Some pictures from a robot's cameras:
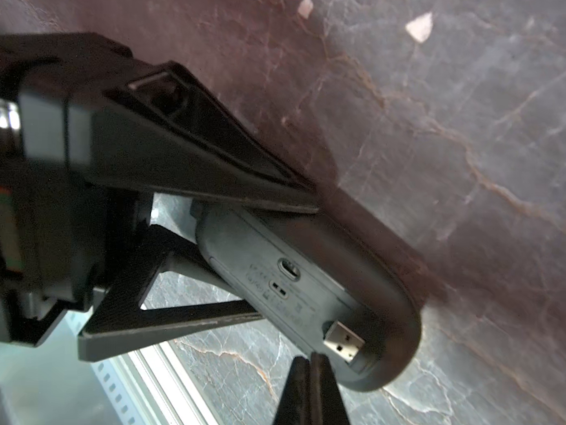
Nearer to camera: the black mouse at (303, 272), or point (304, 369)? point (304, 369)
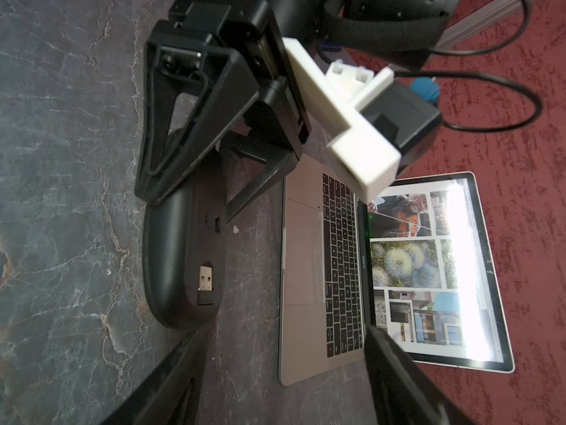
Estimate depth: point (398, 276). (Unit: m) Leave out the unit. 0.443
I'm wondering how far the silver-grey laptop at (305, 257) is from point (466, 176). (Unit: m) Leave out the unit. 0.344
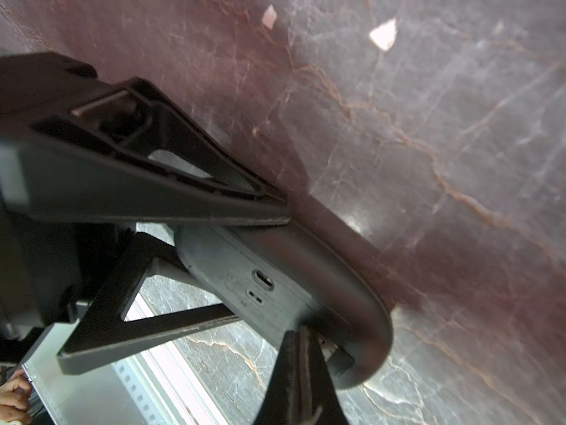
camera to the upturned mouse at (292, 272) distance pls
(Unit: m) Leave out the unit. 0.094
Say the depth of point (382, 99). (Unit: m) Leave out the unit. 0.085
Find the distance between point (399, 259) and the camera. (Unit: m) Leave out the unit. 0.096
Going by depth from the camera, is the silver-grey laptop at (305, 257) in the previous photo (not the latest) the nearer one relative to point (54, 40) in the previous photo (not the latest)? no
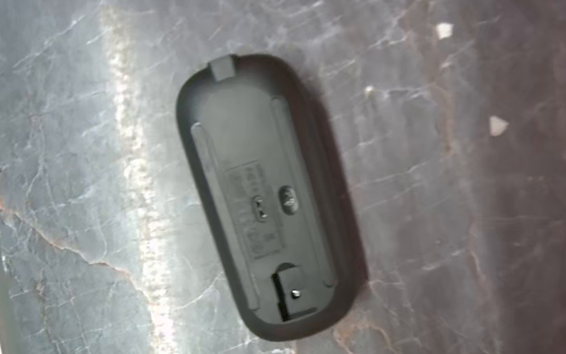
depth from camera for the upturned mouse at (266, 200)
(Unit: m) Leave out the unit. 0.163
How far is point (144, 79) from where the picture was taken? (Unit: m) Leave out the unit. 0.194
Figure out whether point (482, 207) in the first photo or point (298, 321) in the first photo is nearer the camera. point (482, 207) in the first photo
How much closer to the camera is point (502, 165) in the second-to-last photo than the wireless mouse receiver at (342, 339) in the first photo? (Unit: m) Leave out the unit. 0.033
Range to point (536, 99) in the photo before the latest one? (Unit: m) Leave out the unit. 0.065
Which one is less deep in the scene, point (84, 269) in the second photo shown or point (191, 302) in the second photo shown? point (191, 302) in the second photo shown
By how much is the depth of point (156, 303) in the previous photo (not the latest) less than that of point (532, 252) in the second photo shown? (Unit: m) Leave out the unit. 0.251
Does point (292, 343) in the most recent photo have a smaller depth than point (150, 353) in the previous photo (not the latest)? yes
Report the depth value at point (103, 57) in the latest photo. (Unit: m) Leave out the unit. 0.196
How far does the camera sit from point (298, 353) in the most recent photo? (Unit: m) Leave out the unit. 0.182
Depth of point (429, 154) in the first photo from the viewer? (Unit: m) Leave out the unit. 0.100
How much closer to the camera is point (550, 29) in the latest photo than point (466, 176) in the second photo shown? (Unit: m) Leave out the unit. 0.258
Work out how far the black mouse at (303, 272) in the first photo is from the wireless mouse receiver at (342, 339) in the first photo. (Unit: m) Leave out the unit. 0.029
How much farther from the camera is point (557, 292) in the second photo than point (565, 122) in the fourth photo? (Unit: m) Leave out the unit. 0.244
